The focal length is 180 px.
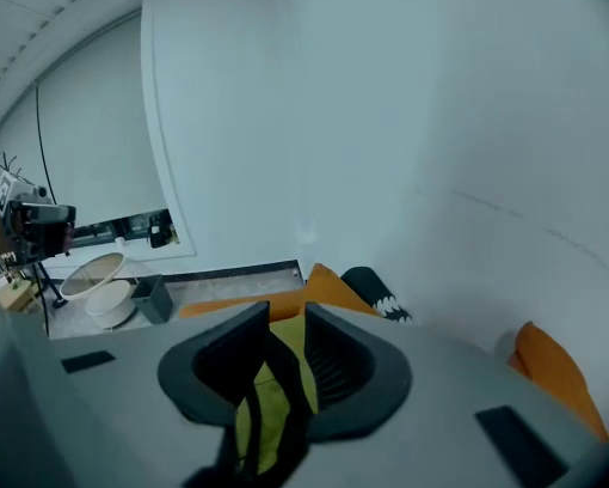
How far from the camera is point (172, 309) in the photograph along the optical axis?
3.878ft

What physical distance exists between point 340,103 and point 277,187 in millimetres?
824

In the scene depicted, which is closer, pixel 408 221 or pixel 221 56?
pixel 408 221

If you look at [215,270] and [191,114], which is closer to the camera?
[191,114]

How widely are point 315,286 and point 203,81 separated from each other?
131.3 centimetres

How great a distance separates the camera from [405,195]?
1.167 ft

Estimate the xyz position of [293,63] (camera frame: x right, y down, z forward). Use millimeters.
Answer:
(-40, -1002, 720)

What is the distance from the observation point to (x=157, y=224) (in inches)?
46.38

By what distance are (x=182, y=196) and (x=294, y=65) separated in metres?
1.126

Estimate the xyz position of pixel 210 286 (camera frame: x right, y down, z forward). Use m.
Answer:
(-0.790, 0.380, 1.420)

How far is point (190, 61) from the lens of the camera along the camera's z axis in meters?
0.656

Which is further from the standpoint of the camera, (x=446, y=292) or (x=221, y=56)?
(x=221, y=56)

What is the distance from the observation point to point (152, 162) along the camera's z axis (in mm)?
987

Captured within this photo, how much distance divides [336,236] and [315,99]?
596 mm

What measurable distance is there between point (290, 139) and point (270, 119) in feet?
0.625

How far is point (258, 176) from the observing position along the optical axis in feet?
3.794

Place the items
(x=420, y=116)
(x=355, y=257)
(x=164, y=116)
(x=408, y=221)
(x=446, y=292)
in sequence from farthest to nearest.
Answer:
(x=164, y=116), (x=355, y=257), (x=408, y=221), (x=446, y=292), (x=420, y=116)

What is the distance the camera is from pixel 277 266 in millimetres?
1638

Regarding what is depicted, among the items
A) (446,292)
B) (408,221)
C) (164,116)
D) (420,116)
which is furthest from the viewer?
(164,116)

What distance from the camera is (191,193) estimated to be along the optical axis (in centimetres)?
108.4

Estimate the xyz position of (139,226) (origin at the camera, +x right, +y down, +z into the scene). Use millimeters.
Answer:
(-1552, -117, 1300)

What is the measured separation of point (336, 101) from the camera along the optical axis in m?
0.492

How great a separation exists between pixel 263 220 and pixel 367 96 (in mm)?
1115
